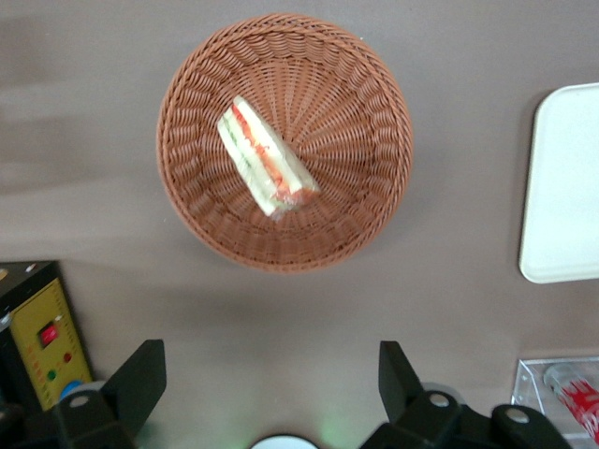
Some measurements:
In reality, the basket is 28.6 centimetres wide.
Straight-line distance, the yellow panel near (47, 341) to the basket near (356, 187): 46.7 centimetres.
